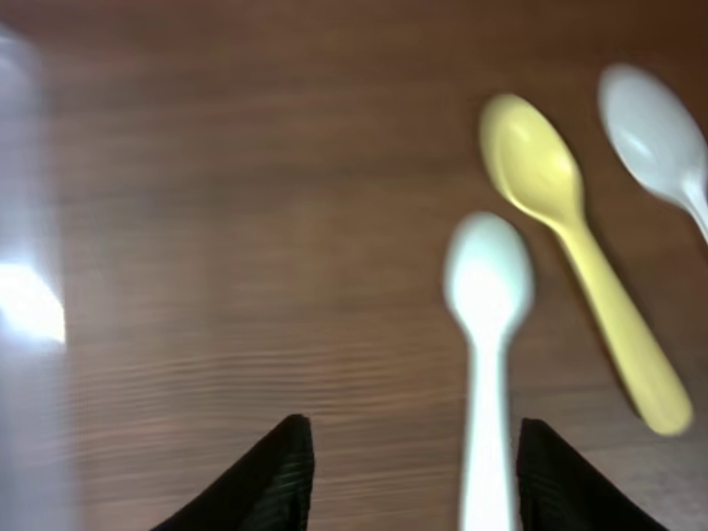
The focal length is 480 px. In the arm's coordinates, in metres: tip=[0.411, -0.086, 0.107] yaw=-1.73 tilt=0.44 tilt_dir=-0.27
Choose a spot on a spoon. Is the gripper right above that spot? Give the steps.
Spoon: at (528, 160)
Spot straight below the gripper: (401, 344)
Gap right in the picture ≈ 0.055 m
Gap up in the picture ≈ 0.082 m
Picture right, in the arm's axes = (cos(yaw), sin(yaw)) = (cos(-1.73), sin(-1.73)) = (-0.159, -0.987)
Picture up, in the arm's axes = (-sin(yaw), cos(yaw)) = (0.987, -0.159)
Move = gap right · picture right + gap up · picture up = 0.055 · (-0.159, -0.987) + 0.082 · (0.987, -0.159) = (0.072, -0.067) m
New position = tip + move = (0.411, -0.086) + (0.072, -0.067) = (0.483, -0.153) m
Distance to move = √(0.072² + (-0.067)²) = 0.098 m
Lined up (within 0.02 m)? 0.098 ≥ 0.02, so no
